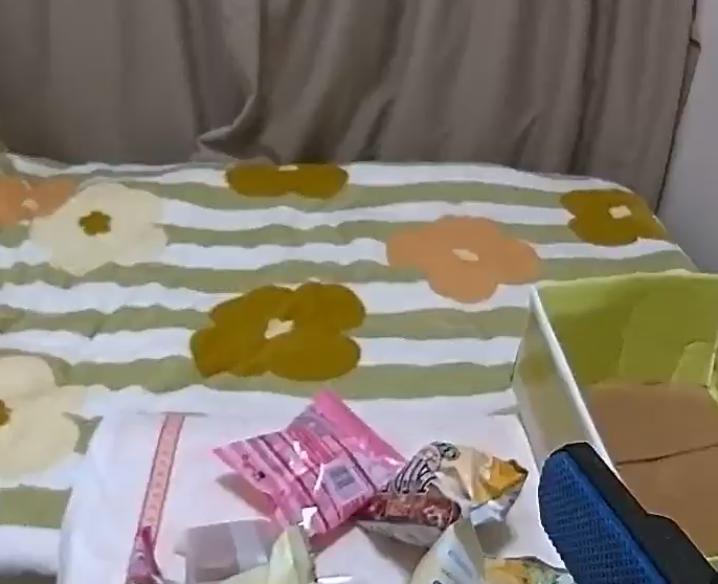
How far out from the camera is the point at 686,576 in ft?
0.26

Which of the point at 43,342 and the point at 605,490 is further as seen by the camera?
the point at 43,342

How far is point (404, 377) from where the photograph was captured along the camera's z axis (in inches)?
37.16

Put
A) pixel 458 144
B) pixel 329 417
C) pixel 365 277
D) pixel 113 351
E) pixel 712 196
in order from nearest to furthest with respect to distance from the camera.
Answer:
pixel 329 417
pixel 113 351
pixel 365 277
pixel 712 196
pixel 458 144

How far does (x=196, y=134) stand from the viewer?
5.195 feet

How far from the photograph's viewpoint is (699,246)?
1456mm

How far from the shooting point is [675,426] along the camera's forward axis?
59.6 cm

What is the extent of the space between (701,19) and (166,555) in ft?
5.27

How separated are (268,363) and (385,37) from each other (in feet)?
3.11

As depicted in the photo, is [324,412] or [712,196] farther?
[712,196]

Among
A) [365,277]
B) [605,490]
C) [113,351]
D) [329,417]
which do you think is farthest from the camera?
[365,277]

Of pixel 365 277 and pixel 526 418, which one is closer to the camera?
pixel 526 418

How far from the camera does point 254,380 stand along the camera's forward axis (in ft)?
2.95

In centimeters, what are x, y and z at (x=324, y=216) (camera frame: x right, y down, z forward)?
(-6.8, -15.5, 131.4)

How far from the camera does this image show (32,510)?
0.64 metres

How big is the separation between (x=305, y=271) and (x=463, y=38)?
0.76 metres

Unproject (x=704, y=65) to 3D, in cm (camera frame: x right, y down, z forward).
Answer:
(87.7, -54.0, 137.3)

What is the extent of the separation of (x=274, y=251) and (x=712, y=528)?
2.960 feet

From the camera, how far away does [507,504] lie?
462 millimetres

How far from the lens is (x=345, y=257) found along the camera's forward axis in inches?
47.11

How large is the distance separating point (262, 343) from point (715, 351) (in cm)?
63.8

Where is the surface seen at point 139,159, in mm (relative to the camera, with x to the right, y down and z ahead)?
(-577, -352, 1623)

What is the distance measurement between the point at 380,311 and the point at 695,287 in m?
0.56
